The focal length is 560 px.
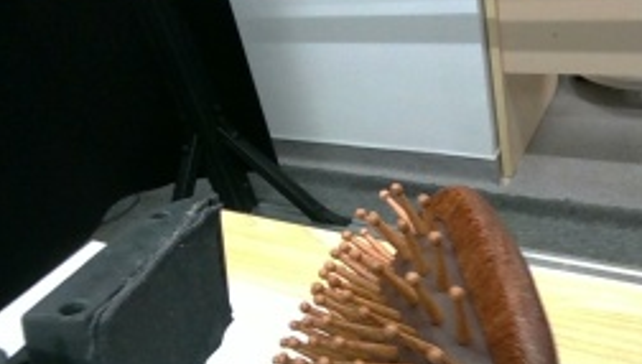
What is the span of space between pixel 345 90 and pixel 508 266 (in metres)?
1.535

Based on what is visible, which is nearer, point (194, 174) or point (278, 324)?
point (278, 324)

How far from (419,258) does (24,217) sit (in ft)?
4.944

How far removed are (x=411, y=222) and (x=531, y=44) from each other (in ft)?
4.269

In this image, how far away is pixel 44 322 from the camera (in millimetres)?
68

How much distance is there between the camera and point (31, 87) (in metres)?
1.392

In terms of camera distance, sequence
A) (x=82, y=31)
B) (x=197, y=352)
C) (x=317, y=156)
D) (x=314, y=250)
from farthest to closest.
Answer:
1. (x=317, y=156)
2. (x=82, y=31)
3. (x=314, y=250)
4. (x=197, y=352)

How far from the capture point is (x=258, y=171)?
155.4 cm

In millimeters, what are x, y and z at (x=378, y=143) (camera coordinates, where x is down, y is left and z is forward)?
(-116, -179, 1681)

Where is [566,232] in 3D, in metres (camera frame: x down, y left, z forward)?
(0.126, -0.603, 1.287)

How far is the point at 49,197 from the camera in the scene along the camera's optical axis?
148.2 centimetres

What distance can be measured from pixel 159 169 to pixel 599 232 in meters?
1.231

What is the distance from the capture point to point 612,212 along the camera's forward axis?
1.300m

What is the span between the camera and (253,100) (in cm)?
149.3

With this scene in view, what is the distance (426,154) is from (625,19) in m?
0.650

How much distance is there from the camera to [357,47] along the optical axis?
4.956ft

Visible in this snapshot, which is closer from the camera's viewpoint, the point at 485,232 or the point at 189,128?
the point at 485,232

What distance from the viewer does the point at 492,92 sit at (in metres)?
1.388

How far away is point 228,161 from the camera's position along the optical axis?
1.606 meters

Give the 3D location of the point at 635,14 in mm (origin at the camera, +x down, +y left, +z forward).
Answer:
(-364, -675, 1102)

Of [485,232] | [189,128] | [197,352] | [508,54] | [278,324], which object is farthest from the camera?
[189,128]

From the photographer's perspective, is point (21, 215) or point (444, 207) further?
point (21, 215)

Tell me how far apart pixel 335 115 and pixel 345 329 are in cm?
161.6
